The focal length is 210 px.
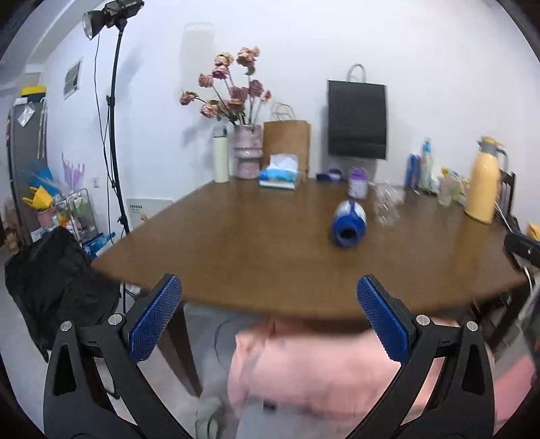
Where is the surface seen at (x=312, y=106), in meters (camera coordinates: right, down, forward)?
(0.195, -0.486, 0.833)

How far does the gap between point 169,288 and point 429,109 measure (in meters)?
1.20

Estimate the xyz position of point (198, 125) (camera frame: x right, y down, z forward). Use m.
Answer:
(-0.358, -0.458, 0.948)

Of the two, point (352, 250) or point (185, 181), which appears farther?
point (185, 181)

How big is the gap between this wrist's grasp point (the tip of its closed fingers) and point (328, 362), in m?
0.18

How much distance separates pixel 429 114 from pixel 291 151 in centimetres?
75.6

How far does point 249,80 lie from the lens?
82.2 cm

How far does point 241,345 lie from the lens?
0.32 m

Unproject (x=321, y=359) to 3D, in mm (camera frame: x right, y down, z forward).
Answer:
(66, 181, 208)

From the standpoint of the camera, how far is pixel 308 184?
817 millimetres

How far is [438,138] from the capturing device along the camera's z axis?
2.449 ft

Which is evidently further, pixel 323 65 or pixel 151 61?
pixel 151 61

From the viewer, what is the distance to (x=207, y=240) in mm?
390

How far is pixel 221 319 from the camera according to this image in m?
1.03

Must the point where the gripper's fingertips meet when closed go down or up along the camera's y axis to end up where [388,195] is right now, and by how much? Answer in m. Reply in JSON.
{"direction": "up", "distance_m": 0.080}

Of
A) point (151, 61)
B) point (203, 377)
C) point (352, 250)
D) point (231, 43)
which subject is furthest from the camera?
point (151, 61)

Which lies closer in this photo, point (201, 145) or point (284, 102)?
point (284, 102)

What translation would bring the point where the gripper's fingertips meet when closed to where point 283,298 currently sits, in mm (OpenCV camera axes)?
(19, 71, 117)

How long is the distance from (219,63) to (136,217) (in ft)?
3.67

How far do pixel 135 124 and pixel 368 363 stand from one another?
143.4cm

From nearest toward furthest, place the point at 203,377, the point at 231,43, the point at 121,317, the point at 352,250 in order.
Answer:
the point at 121,317 → the point at 352,250 → the point at 203,377 → the point at 231,43

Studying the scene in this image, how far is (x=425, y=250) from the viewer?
0.33 meters

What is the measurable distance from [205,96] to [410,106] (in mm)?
1021

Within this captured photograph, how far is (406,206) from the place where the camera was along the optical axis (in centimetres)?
58.2

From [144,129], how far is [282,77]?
32.68 inches

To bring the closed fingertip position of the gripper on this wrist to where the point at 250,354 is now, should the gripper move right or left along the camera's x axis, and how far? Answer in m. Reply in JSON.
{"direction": "left", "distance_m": 0.027}

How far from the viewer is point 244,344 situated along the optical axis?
0.32 m
